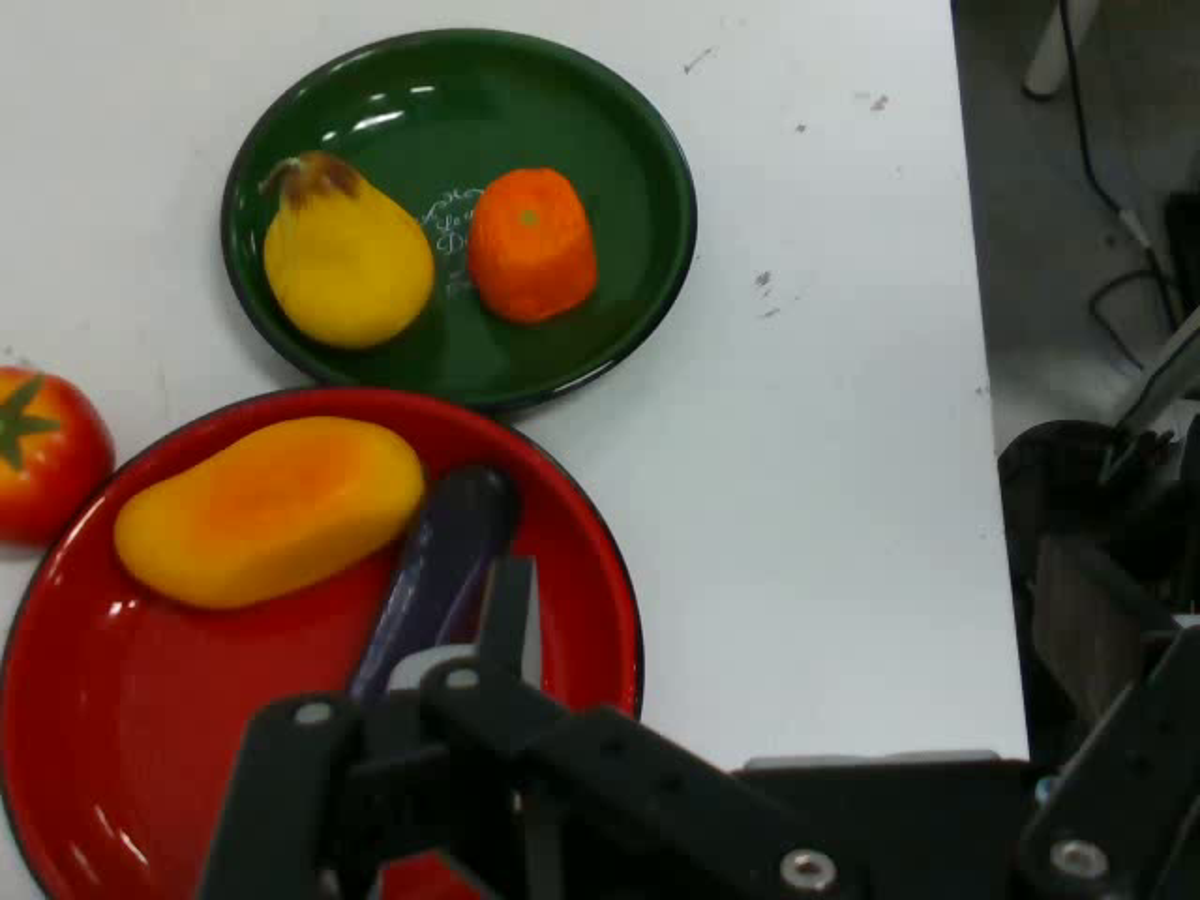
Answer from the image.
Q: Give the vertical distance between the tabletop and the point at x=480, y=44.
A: 1.0 inches
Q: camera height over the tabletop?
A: 18.5 inches
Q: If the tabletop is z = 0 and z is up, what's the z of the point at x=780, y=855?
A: 14.5 inches
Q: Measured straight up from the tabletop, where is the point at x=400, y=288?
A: 1.8 inches
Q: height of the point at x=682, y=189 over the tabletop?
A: 1.2 inches
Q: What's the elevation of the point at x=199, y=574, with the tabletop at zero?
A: 1.8 inches
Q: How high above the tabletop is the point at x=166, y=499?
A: 2.0 inches
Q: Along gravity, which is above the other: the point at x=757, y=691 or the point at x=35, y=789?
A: the point at x=35, y=789
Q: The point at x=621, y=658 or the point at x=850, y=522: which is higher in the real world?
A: the point at x=621, y=658
